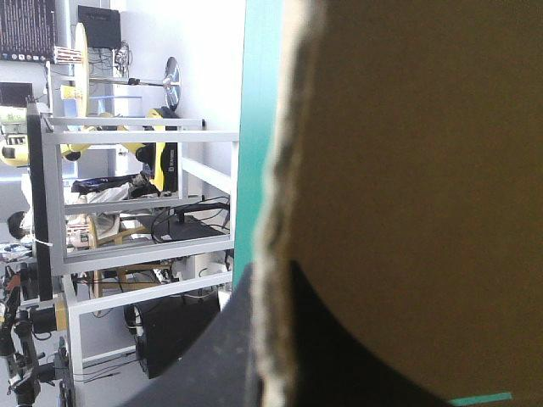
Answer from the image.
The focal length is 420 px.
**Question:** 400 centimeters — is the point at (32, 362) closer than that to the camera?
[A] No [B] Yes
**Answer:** [B]

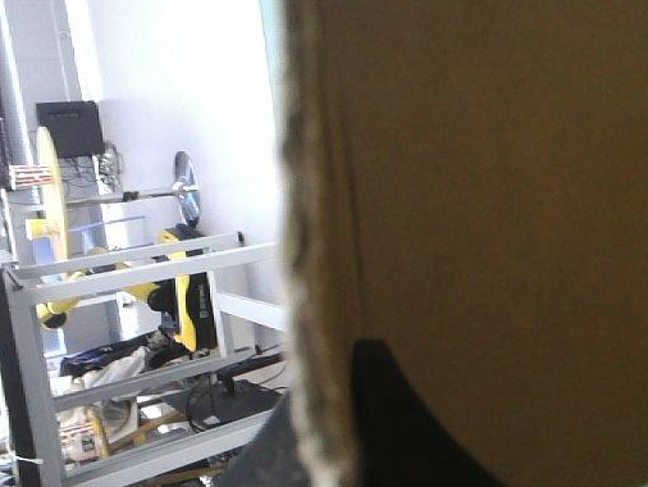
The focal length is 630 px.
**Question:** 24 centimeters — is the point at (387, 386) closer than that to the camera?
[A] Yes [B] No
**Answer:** [A]

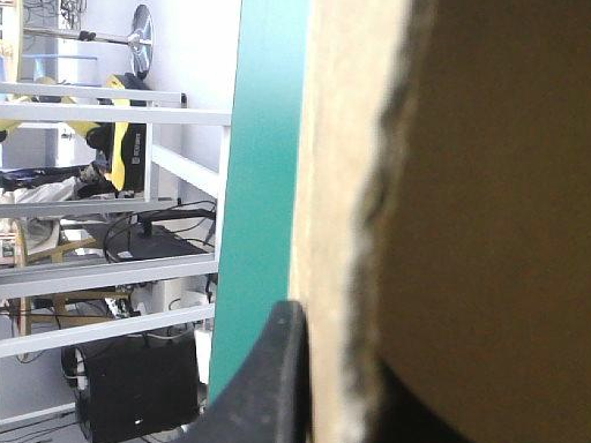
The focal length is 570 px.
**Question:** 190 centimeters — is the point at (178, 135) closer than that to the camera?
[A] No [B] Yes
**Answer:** [A]

